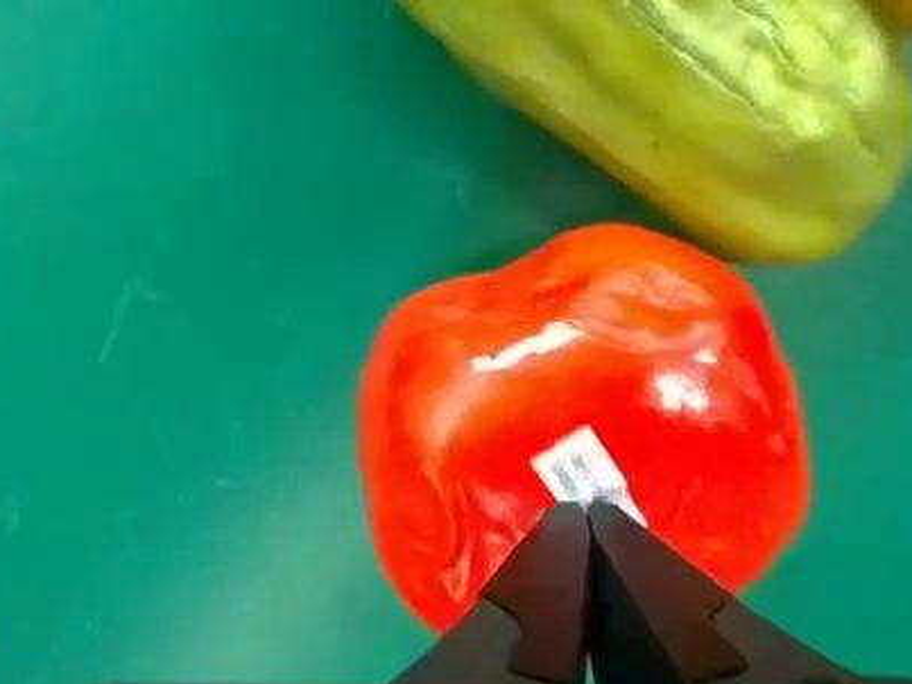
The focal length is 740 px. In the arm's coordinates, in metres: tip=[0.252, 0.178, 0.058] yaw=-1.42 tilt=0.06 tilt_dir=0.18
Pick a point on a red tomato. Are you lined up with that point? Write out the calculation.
Red tomato: at (575, 374)
Spot straight below the gripper: (567, 412)
Error right in the image ≈ -0.002 m
Error up in the image ≈ 0.022 m
Image right, in the arm's axes = (cos(yaw), sin(yaw)) = (cos(-1.42), sin(-1.42)) = (0.150, -0.989)
Image up, in the arm's axes = (-sin(yaw), cos(yaw)) = (0.989, 0.150)
Move = error right · image right + error up · image up = -0.002 · (0.150, -0.989) + 0.022 · (0.989, 0.150) = (0.021, 0.005) m
Goal = tip + move = (0.252, 0.178) + (0.021, 0.005) = (0.273, 0.183) m
Distance to move = √(0.021² + 0.005²) = 0.022 m
Lined up (within 0.02 m)? 0.022 ≥ 0.02, so no
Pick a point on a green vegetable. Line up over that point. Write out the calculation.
Green vegetable: at (700, 103)
Spot straight below the gripper: (567, 412)
Error right in the image ≈ 0.017 m
Error up in the image ≈ 0.063 m
Image right, in the arm's axes = (cos(yaw), sin(yaw)) = (cos(-1.42), sin(-1.42)) = (0.150, -0.989)
Image up, in the arm's axes = (-sin(yaw), cos(yaw)) = (0.989, 0.150)
Move = error right · image right + error up · image up = 0.017 · (0.150, -0.989) + 0.063 · (0.989, 0.150) = (0.065, -0.007) m
Goal = tip + move = (0.252, 0.178) + (0.065, -0.007) = (0.317, 0.171) m
Distance to move = √(0.065² + (-0.007)²) = 0.065 m
Lined up to begin with (within 0.02 m)? 0.065 ≥ 0.02, so no
